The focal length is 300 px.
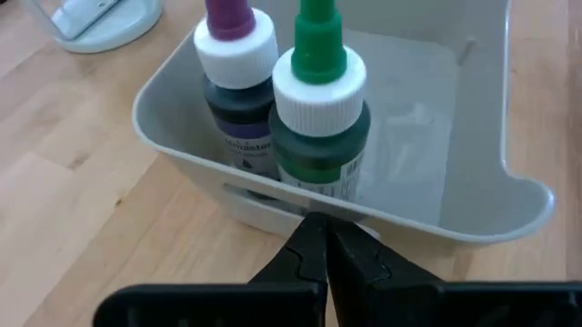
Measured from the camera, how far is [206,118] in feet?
0.475

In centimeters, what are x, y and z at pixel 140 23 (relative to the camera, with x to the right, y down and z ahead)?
(-14.0, -13.2, 26.8)

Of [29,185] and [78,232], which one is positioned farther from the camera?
[29,185]

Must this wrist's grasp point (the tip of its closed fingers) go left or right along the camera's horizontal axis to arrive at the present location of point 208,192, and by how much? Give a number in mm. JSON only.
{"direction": "left", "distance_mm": 47}

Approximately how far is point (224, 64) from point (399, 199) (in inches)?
4.75

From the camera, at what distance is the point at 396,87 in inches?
8.27

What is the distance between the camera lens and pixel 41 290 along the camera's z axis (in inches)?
6.16

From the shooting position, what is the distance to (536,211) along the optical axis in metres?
0.079

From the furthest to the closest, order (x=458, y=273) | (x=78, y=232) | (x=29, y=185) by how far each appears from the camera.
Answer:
1. (x=29, y=185)
2. (x=78, y=232)
3. (x=458, y=273)

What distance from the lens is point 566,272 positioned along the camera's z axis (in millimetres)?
141

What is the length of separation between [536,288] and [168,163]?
0.637 feet

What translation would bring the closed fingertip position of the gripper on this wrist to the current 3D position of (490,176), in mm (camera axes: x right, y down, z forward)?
(68, -15, 6)

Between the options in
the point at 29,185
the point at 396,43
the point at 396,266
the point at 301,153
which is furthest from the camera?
the point at 396,43

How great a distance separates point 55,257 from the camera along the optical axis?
0.165 meters

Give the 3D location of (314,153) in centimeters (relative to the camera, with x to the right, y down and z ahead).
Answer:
(0.6, -0.4, 8.7)

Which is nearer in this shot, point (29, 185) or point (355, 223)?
point (355, 223)

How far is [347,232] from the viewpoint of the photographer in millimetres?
85

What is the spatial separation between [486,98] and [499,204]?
70 millimetres

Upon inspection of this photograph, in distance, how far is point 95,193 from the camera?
0.186 meters

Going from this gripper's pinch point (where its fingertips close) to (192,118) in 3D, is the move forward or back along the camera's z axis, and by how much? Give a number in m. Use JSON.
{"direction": "forward", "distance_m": 0.026}

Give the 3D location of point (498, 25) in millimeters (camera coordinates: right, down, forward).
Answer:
(115, -79, 163)

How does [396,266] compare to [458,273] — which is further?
[458,273]

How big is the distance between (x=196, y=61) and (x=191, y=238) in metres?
0.095

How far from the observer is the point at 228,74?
95 mm

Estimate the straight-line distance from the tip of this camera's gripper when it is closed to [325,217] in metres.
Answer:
0.013

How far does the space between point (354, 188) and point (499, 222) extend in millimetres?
49

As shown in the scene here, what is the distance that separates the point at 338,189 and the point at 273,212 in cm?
3.1
